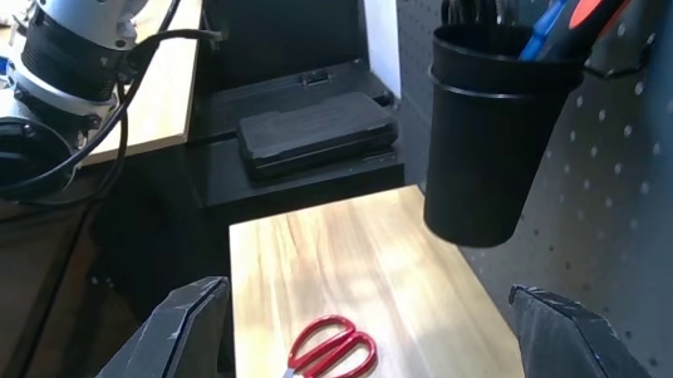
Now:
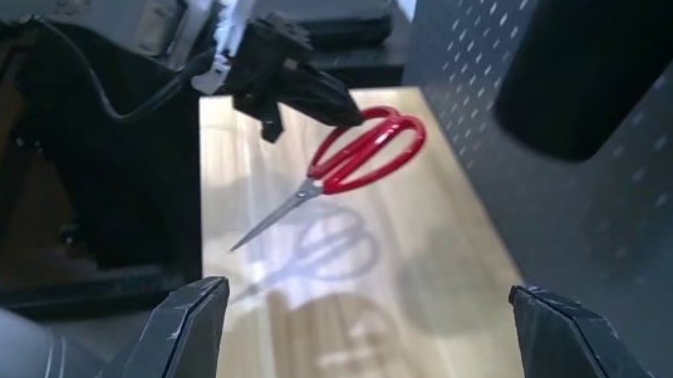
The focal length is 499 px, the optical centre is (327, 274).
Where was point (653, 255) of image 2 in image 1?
[600, 308]
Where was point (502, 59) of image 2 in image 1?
hidden
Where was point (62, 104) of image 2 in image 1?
[124, 246]
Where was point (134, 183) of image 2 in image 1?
hidden
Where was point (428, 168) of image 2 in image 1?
[429, 255]
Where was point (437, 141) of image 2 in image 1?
hidden
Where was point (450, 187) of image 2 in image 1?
[449, 269]
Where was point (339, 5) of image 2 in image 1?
[347, 123]
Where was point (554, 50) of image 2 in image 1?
[447, 170]
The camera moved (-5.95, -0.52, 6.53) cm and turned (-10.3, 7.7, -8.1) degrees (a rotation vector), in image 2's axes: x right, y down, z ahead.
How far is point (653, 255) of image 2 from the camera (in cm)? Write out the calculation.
Match in image 1: (600, 308)
Lens distortion: small
With the camera's turn undone = (600, 308) rotated by (10.3, -7.7, 8.1) degrees = (517, 250)
Disparity in x = 517 - 653 = -136 px
Pixels from centre = 517 - 327 = 190 px
Depth = (focal length * move right - pixels from centre * move ahead) / disparity = (499 * (-5.95) - 190 * 6.53) / (-136) = (-2969.05 - 1240.7) / (-136) = -4209.75 / (-136) = 31.0 cm
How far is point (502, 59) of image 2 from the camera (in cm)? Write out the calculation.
Match in image 1: hidden, so can't triangulate
Depth: about 44.9 cm
